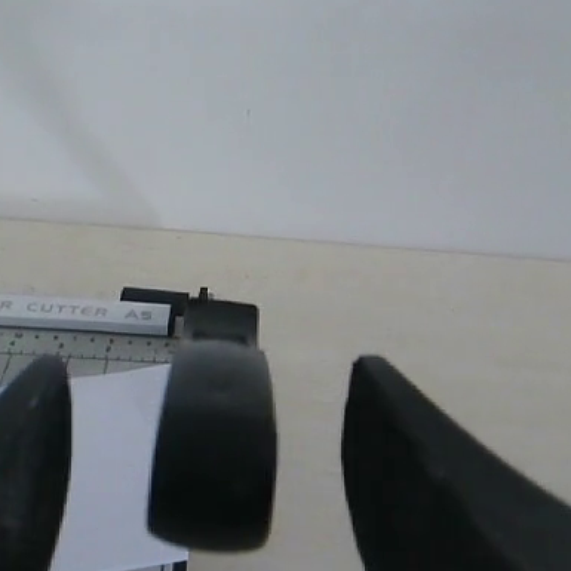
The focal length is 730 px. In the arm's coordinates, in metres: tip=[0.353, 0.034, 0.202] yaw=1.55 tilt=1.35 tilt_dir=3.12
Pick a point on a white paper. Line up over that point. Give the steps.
White paper: at (106, 539)
Where the gripper would land: (211, 407)
Offset right in the image ≈ -0.037 m
Offset up in the image ≈ 0.095 m (measured parallel to the ground, though from here the point appears below the landing spot)
Image right, in the arm's axes = (cos(yaw), sin(yaw)) = (cos(1.55), sin(1.55)) = (0.021, 1.000)
Image up, in the arm's axes = (-sin(yaw), cos(yaw)) = (-1.000, 0.021)
Move = offset right × image right + offset up × image up = -0.037 × (0.021, 1.000) + 0.095 × (-1.000, 0.021) = (-0.096, -0.035) m
Target = tip + move = (0.353, 0.034) + (-0.096, -0.035) = (0.257, -0.001) m
Length of the move = √((-0.096)² + (-0.035)²) = 0.102 m
Lined up to begin with (within 0.02 m)? 0.102 ≥ 0.02, so no
